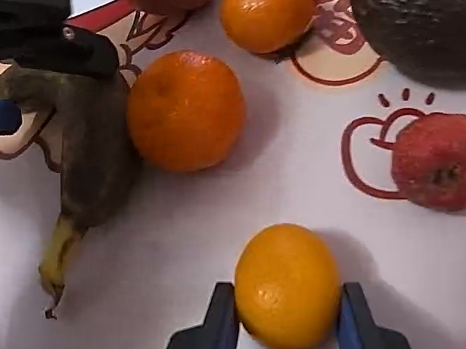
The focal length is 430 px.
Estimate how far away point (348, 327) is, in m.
0.099
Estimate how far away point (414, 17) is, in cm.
12.5
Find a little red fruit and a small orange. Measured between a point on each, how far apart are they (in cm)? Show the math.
Little red fruit: at (445, 159), depth ≈ 11.6 cm
Small orange: at (186, 109), depth ≈ 13.8 cm
Offset across the image ≈ 8.1 cm
Depth offset = 13.8 - 11.6 = 2.2 cm
Total distance = √(offset across the image² + depth offset²) = √(8.1² + 2.2²) = 8.4 cm
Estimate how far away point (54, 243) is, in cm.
14.6
